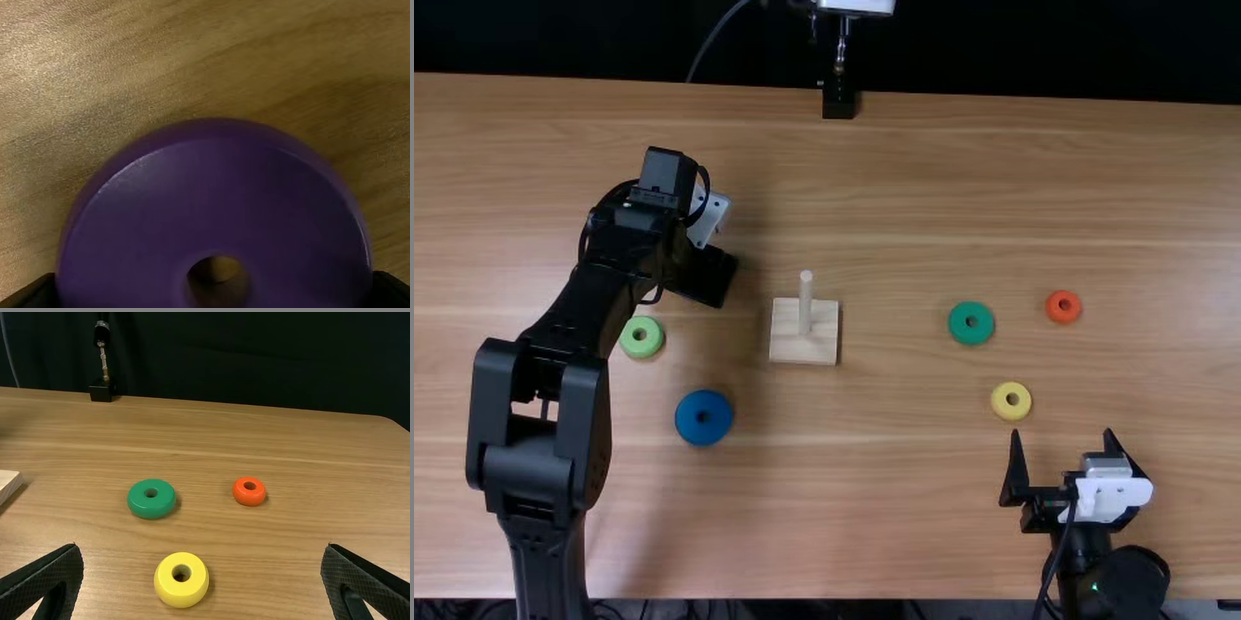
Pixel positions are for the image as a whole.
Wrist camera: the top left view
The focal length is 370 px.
- depth reading for the spot at column 122, row 259 (millimetres): 79
- the spot at column 60, row 136 range from camera (millimetres): 94
- the spot at column 345, row 288 camera depth (millimetres): 80
- the spot at column 286, row 15–the spot at column 101, row 300 distance (millimetres): 81
